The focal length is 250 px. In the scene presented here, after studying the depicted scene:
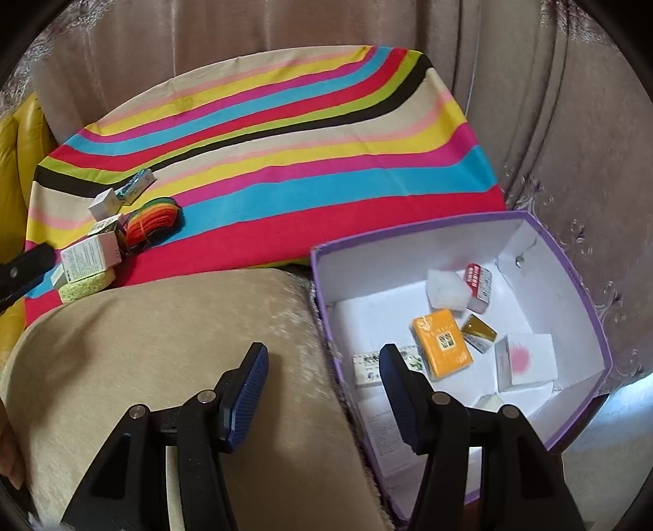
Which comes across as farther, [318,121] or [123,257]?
[318,121]

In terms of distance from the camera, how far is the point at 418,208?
25.8cm

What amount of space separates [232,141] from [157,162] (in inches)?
6.89

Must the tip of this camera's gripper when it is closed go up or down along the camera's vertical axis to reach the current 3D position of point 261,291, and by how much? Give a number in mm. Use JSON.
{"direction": "up", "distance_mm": 30}

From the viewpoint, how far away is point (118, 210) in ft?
1.024

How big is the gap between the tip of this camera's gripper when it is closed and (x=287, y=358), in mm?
28

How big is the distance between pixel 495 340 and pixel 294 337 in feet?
0.902

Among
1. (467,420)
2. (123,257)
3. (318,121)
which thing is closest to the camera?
(467,420)

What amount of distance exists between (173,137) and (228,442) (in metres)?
0.651

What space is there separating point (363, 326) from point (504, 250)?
0.248m

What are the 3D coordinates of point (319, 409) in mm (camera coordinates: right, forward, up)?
(-1, 126, -70)

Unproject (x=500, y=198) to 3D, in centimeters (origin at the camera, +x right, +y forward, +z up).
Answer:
(24.1, 26.4, 11.3)

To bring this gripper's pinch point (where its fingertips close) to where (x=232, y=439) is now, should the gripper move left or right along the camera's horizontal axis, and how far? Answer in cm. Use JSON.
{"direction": "left", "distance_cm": 2.8}

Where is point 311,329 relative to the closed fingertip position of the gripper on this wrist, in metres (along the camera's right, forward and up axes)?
(-0.009, 0.045, 0.003)

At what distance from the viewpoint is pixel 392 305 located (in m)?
0.308

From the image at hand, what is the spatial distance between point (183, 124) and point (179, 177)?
0.282 metres

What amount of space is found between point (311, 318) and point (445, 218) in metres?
0.171

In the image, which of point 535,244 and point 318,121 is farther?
point 318,121

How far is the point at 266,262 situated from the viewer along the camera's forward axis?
23.0 centimetres

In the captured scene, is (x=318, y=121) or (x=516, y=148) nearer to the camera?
(x=318, y=121)

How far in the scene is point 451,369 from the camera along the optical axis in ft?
0.766

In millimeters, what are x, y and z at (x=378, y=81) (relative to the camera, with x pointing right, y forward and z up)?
(119, 401, 425)

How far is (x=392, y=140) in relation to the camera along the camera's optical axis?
35.5cm

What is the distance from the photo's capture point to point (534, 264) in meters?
0.257

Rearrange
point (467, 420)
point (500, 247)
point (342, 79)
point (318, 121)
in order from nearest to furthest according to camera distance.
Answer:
1. point (467, 420)
2. point (500, 247)
3. point (318, 121)
4. point (342, 79)

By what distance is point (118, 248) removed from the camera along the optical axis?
0.747 feet

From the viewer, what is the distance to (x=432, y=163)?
314 millimetres
